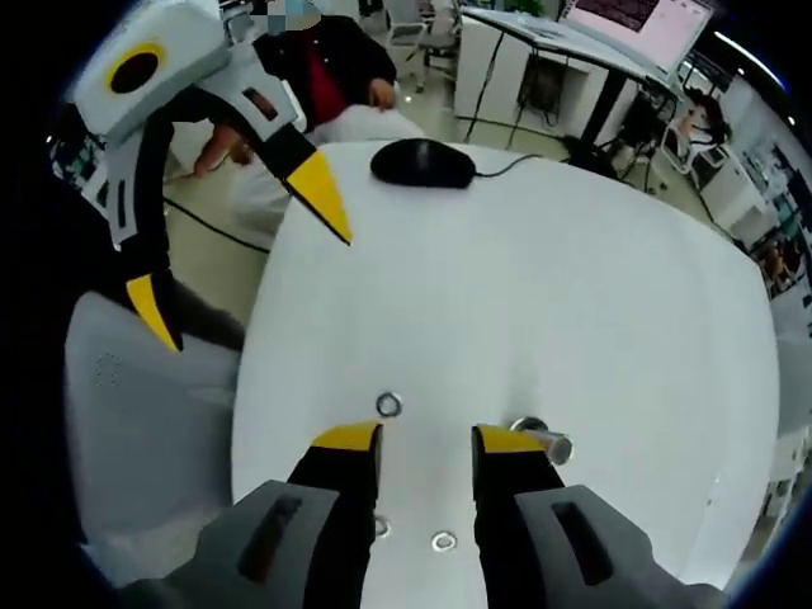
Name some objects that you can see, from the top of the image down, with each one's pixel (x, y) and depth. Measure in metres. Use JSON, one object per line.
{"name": "black computer mouse", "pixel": [424, 163], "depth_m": 0.243}
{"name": "metal ring", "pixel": [387, 404], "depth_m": 0.189}
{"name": "metal cylinder", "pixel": [558, 447], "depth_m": 0.116}
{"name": "metal ring", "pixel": [382, 528], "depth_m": 0.153}

